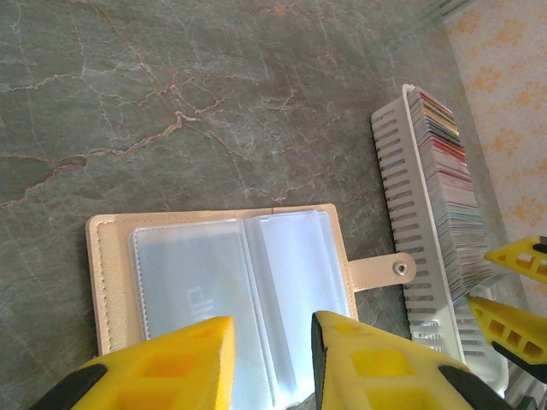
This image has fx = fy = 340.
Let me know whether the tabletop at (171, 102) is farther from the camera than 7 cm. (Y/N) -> Y
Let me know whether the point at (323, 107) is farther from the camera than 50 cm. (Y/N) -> N
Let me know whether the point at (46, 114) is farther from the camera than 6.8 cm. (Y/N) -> Y
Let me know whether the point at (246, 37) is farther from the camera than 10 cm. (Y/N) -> Y
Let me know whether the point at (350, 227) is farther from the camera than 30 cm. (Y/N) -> N
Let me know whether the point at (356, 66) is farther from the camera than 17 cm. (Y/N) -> Y
